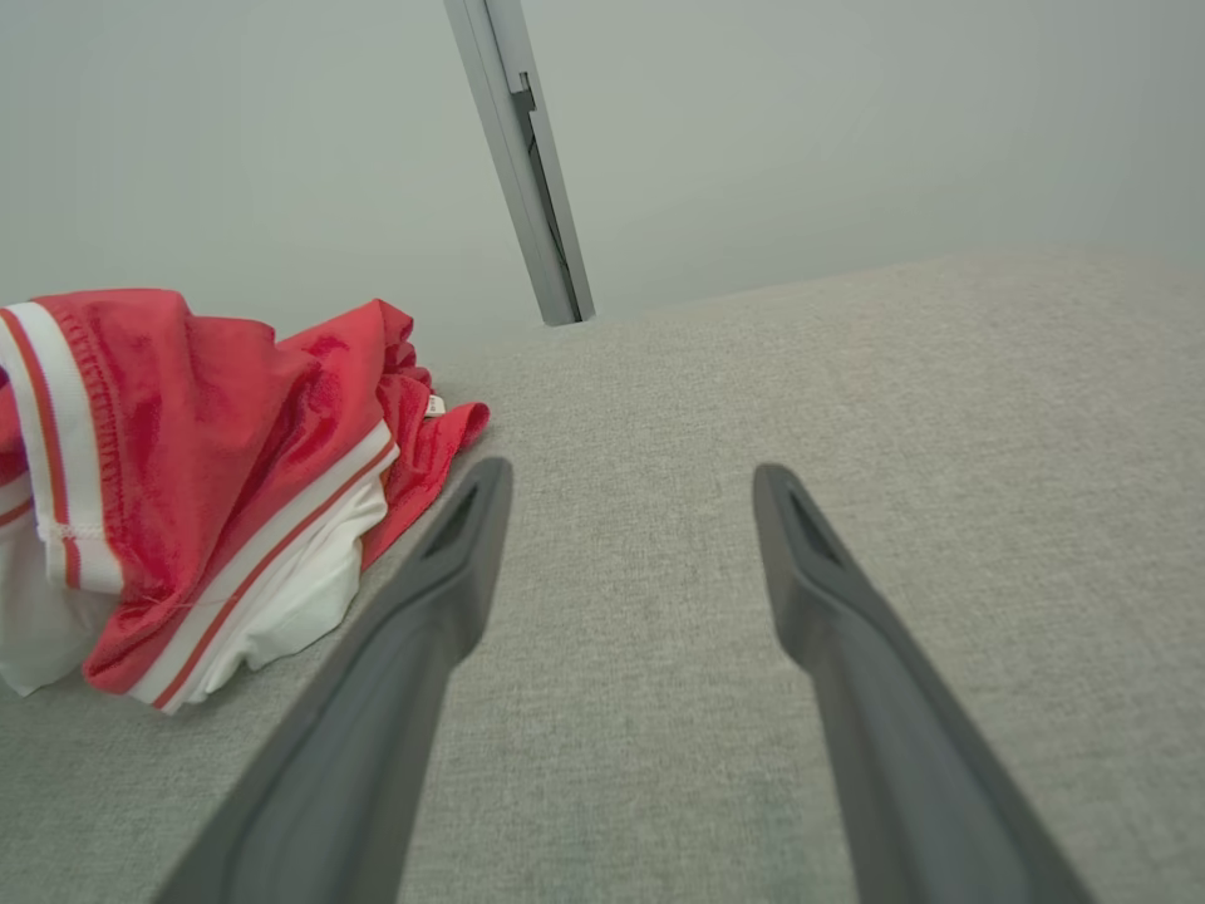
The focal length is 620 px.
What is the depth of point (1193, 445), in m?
0.219
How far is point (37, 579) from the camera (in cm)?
18.8
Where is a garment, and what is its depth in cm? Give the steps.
Position in the image: (178, 477)
Endpoints: (191, 703), (211, 317)
Size in the image = sqrt((211 - 191)**2 + (703 - 317)**2) = 387 px
Physical size ~ 12.7 cm
Depth = focal length * physical size / size in the image = 620 * 12.7 / 387 = 20.3 cm
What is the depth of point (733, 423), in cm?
27.5
